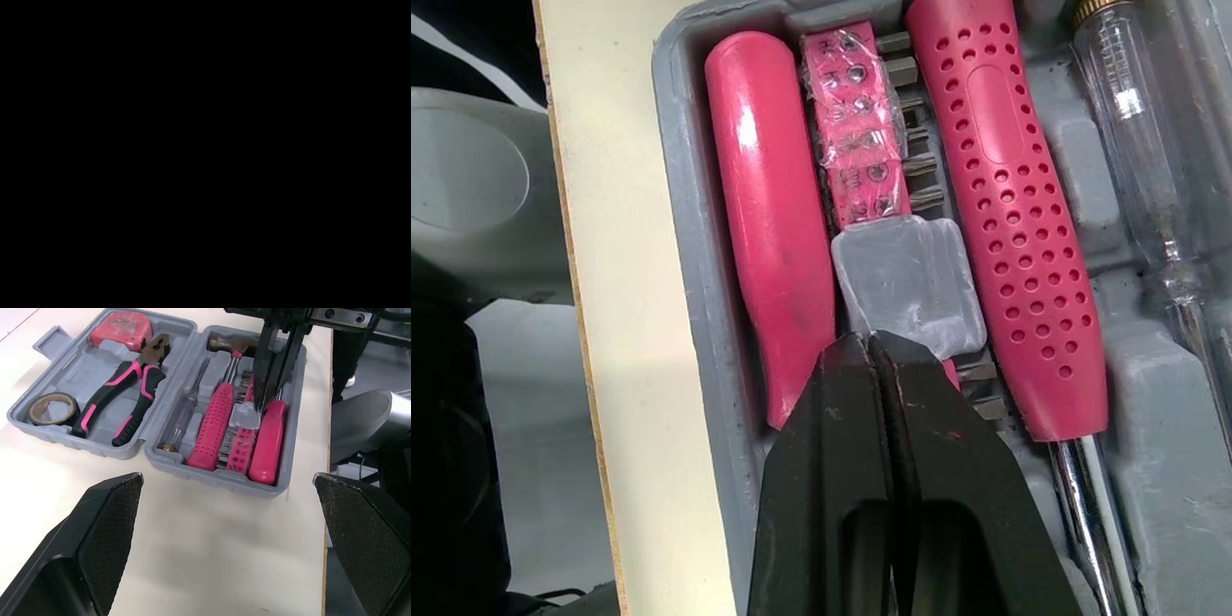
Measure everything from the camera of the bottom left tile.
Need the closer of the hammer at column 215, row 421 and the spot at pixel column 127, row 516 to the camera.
The spot at pixel column 127, row 516 is in front.
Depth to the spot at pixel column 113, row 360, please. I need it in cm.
It's 27.5 centimeters away.
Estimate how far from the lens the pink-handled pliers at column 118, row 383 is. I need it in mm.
Looks like 248 millimeters.
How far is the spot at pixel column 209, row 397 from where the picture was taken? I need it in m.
Depth: 0.253 meters.
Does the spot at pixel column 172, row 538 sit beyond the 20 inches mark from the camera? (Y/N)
N
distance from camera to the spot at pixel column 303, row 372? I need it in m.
About 0.271 meters from the camera.
